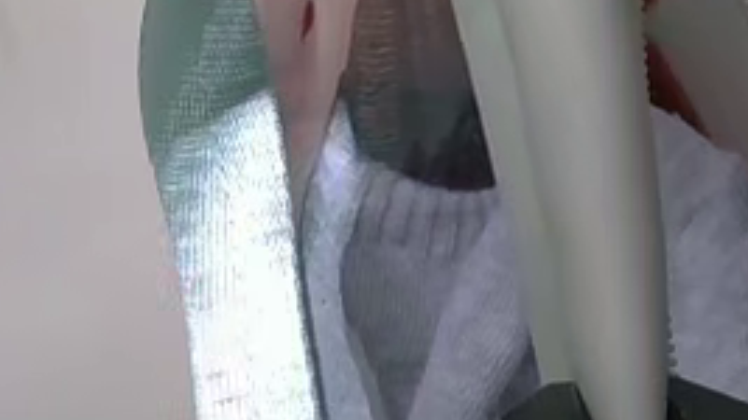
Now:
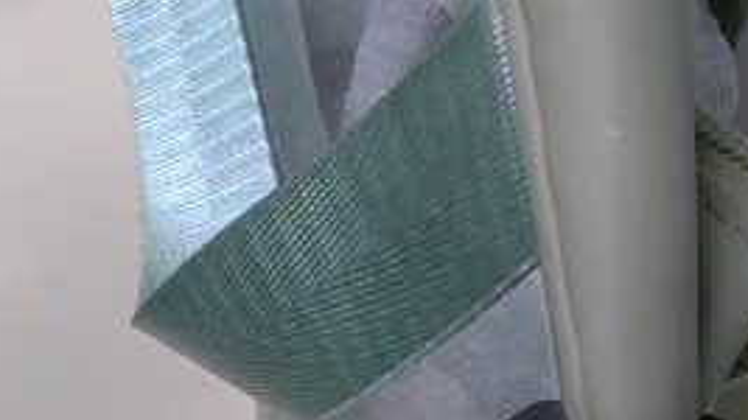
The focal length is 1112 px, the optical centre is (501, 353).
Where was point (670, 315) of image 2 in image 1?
moved
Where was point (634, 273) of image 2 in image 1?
moved
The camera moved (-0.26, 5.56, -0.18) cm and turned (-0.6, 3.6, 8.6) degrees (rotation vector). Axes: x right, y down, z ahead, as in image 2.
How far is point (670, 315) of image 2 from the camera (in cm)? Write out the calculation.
In image 1: it moved, so can't triangulate
Depth ~ 7.2 cm
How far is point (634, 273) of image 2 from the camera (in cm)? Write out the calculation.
In image 1: it moved, so can't triangulate
Depth ~ 7.2 cm
